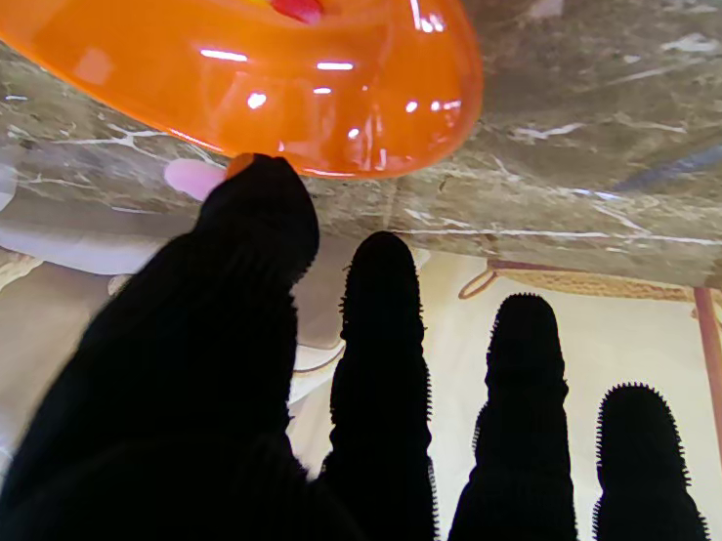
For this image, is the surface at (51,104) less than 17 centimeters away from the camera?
nope

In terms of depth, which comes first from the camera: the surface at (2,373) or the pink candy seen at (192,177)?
the pink candy seen at (192,177)

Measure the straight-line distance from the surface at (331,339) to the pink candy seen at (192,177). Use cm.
approximately 16.8 centimeters

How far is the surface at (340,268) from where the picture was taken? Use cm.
approximately 45.2 centimeters

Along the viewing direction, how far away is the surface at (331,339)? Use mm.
approximately 418 millimeters

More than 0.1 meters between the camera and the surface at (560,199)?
yep

